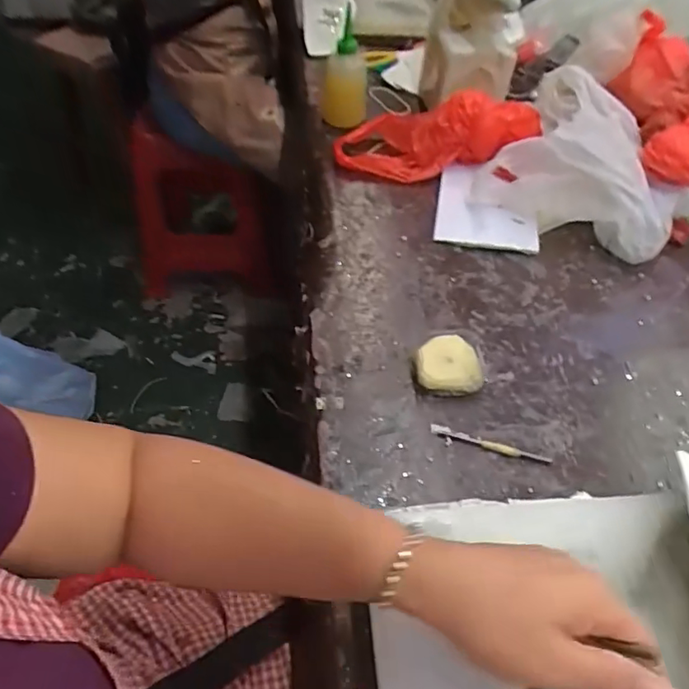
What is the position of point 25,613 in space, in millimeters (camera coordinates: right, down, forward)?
(-151, 127, 256)

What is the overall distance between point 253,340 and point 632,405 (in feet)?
3.813

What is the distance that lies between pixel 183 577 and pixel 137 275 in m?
1.483

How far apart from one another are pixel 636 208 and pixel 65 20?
1883mm

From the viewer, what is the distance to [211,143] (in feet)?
3.979

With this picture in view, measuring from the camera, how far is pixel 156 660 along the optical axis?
1.503ft

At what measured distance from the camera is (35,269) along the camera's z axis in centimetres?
160.5

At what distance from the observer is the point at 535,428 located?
49.9cm

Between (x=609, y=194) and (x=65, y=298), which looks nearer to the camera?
(x=609, y=194)

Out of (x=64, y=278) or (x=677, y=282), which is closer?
(x=677, y=282)

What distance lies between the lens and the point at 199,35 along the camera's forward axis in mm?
1193

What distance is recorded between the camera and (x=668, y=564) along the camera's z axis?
0.377 m

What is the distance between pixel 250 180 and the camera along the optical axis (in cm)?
126.7

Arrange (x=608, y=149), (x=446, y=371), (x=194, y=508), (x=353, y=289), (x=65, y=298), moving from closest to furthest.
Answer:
(x=194, y=508) < (x=446, y=371) < (x=353, y=289) < (x=608, y=149) < (x=65, y=298)

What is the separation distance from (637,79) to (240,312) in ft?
3.548

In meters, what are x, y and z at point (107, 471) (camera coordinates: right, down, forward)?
(-0.145, 0.078, 0.331)

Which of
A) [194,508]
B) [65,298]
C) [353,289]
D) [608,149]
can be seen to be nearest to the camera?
[194,508]

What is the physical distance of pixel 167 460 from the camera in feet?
1.106

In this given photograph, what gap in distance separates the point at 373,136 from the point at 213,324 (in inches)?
33.82

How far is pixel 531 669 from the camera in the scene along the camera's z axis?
0.836 ft

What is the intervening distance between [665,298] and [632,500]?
32.3cm

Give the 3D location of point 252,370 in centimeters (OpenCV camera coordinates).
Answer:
(-24.0, 6.8, 141.0)

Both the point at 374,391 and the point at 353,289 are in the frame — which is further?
the point at 353,289
